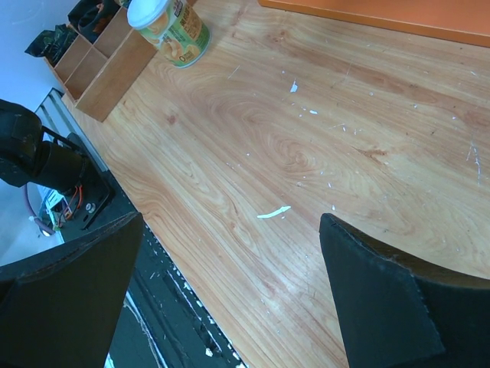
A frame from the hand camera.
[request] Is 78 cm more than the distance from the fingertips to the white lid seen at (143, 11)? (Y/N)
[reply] Y
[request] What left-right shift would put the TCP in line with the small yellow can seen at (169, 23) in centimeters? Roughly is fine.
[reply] 9 cm to the left
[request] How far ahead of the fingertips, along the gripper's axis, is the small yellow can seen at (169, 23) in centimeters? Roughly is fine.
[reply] Around 31 cm
